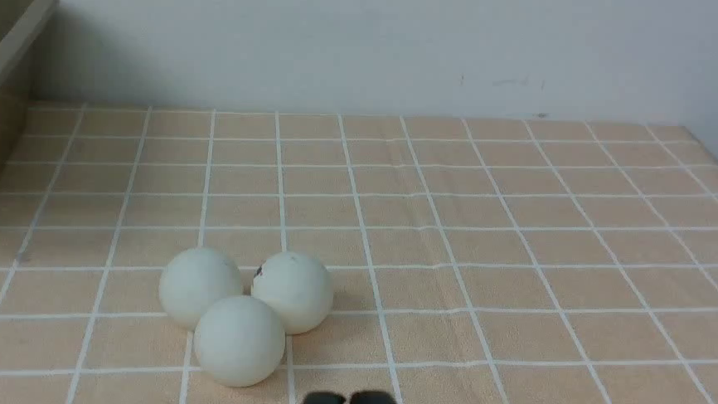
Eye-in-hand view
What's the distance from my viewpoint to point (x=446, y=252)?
43.1 cm.
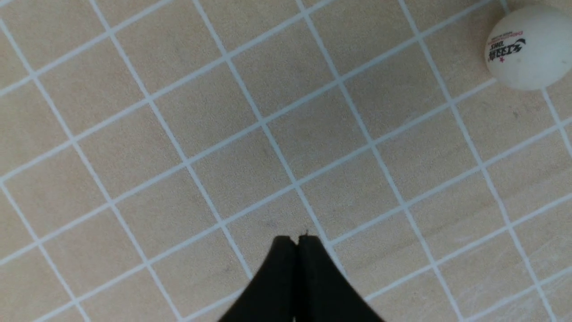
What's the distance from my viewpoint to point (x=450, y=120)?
22.0 cm.
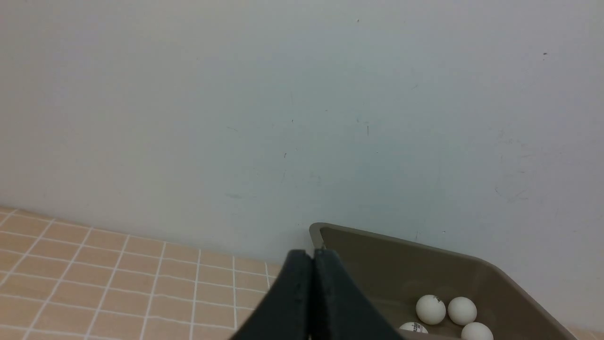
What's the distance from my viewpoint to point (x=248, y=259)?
62.6 cm.
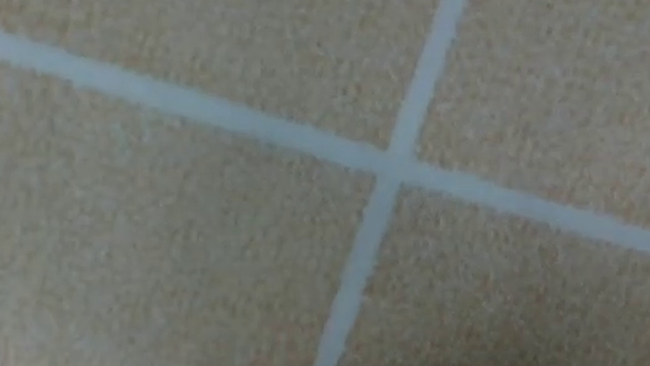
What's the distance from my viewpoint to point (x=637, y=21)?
11.7 cm.
